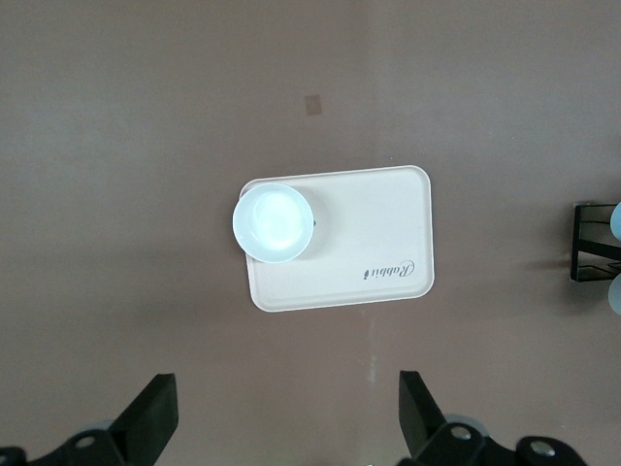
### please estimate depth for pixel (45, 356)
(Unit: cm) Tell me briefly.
Around 62.7 cm.

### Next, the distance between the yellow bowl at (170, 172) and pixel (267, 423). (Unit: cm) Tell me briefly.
I can't see the yellow bowl here.

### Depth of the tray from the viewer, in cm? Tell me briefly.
The camera is 61.6 cm from the tray.

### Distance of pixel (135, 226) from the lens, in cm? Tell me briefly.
About 60.0 cm from the camera.

